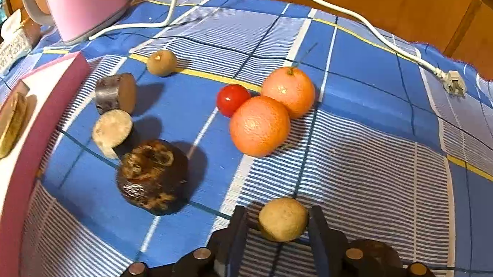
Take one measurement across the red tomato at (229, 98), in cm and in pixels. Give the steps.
True size: about 2.4 cm
Edges: (218, 109), (242, 86)
Apparent size = sqrt((242 - 218)^2 + (109 - 86)^2) = 33 px
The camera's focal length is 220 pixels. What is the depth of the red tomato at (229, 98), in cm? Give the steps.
Depth = focal length * true size / apparent size = 220 * 2.4 / 33 = 16.0 cm
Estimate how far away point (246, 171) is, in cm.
14.3
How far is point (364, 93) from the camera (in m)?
0.191
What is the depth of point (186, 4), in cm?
27.2
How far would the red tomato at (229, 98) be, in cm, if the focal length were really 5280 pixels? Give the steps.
Depth = focal length * true size / apparent size = 5280 * 2.4 / 33 = 384.0 cm
